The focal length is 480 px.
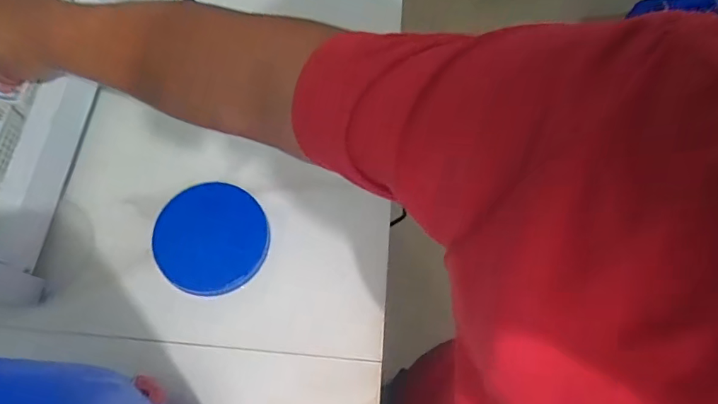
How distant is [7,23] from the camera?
1.202 ft

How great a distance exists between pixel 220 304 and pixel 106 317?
0.112 metres

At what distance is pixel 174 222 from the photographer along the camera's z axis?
19.64 inches

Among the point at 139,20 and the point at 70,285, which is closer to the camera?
the point at 139,20

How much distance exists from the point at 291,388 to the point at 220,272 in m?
0.137

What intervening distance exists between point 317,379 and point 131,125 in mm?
339

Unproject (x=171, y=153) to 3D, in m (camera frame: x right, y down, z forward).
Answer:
(-0.207, -0.053, 0.524)

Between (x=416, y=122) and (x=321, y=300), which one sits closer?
(x=416, y=122)

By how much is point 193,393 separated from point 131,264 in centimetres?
14.9

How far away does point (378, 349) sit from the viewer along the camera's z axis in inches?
18.98

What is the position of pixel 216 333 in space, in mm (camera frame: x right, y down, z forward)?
(-144, 132, 482)

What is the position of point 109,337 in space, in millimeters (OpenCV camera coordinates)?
(-246, 134, 470)

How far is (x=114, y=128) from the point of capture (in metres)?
0.529

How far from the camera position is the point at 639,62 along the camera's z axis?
0.622ft

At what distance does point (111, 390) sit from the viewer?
0.333 m

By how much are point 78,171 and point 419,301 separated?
25.62 inches

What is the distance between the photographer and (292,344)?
1.579 feet

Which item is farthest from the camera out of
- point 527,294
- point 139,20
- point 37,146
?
point 37,146

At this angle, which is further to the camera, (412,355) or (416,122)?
(412,355)

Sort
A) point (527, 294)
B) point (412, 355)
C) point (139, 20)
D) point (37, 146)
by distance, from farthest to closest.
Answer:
1. point (412, 355)
2. point (37, 146)
3. point (139, 20)
4. point (527, 294)

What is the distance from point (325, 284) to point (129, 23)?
0.297 meters

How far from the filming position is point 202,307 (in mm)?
491

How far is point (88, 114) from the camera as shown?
1.719 feet
